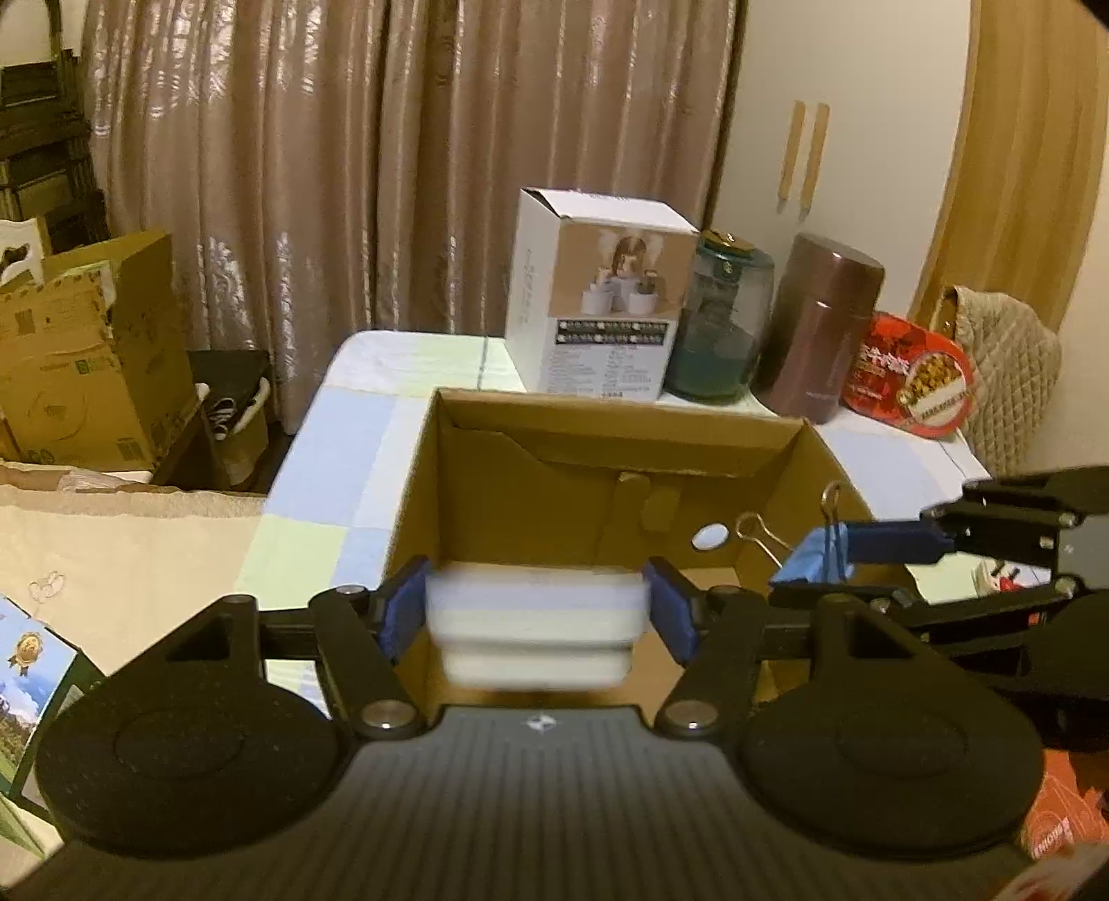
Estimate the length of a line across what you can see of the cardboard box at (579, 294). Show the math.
Real span ≈ 16.9 cm
Opposite edges: (510, 286), (682, 306)
Span in pixels = √((682 − 510)² + (306 − 286)²) = 173 px
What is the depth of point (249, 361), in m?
1.323
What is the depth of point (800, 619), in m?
0.089
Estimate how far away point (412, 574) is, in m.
0.127
